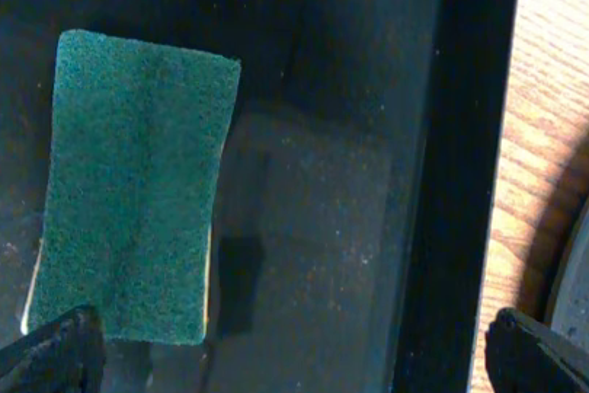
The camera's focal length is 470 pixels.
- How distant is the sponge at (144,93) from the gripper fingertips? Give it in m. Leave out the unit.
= 0.087
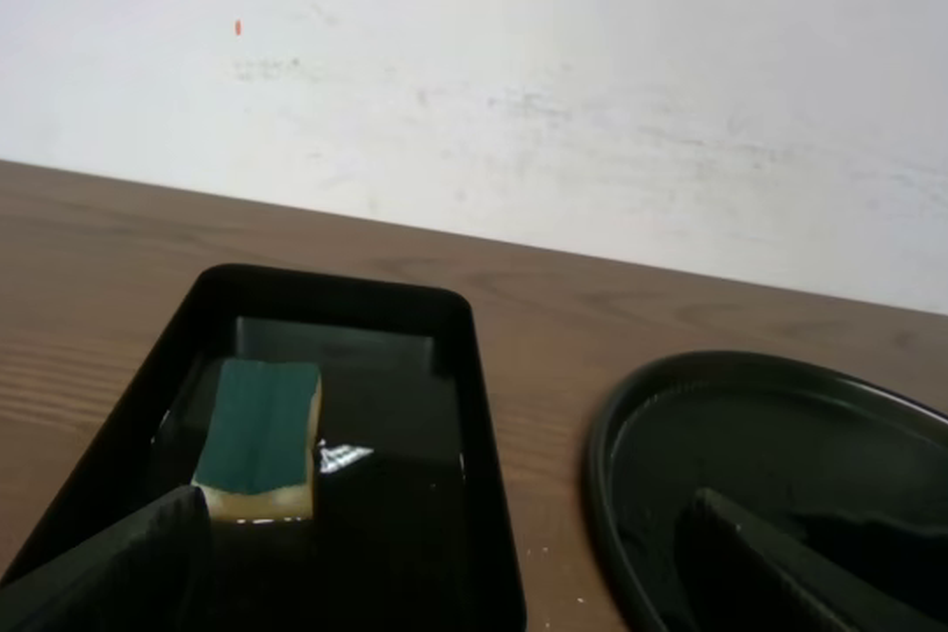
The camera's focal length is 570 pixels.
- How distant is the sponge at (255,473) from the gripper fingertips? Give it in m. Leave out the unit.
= 0.208
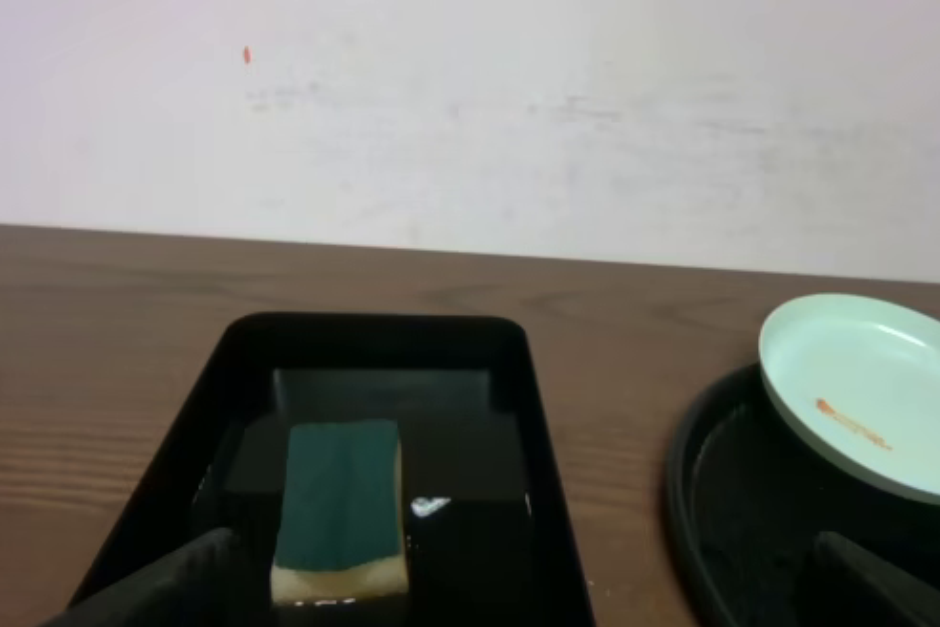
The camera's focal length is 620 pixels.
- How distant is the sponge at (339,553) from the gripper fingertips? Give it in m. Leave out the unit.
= 0.198
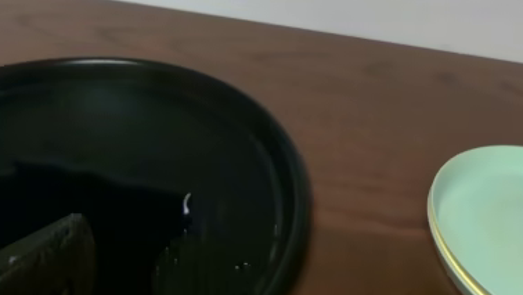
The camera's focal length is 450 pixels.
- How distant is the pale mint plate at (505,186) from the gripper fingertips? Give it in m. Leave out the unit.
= 0.319
